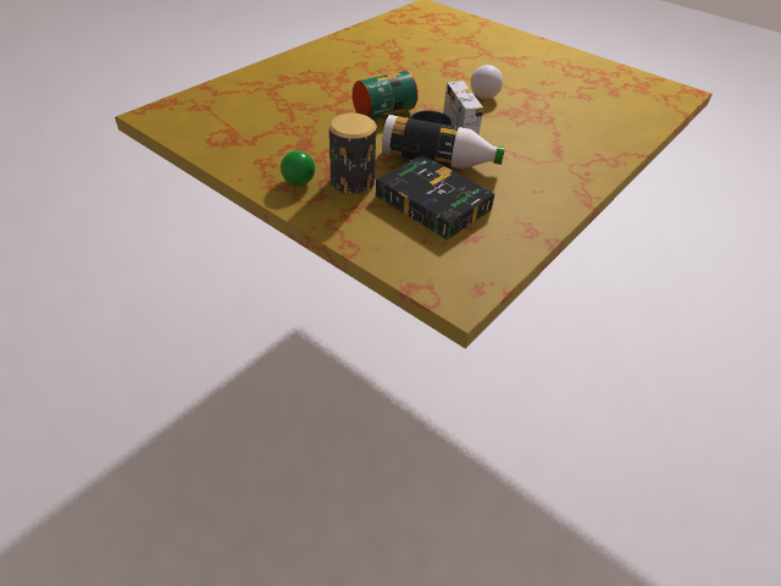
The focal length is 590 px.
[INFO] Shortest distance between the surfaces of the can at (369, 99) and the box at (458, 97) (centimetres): 5.3
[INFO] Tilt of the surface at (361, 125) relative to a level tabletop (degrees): 0
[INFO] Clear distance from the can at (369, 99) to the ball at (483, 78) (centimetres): 13.6
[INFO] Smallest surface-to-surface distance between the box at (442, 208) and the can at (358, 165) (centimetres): 1.5
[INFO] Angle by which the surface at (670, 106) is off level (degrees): 0
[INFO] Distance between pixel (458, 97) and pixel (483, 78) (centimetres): 15.7
